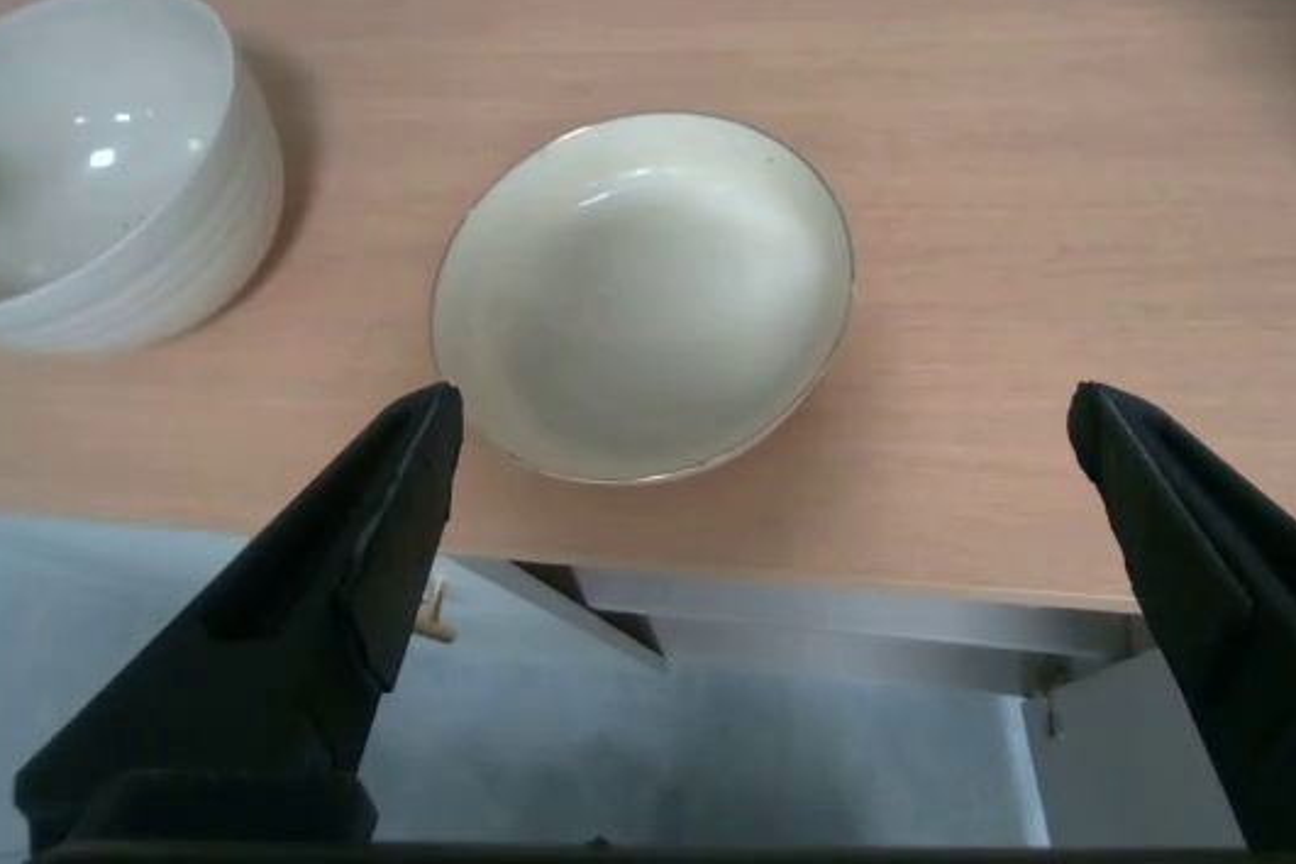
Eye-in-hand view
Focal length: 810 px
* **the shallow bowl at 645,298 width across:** 14.0 cm.
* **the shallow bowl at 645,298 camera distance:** 28.3 cm.
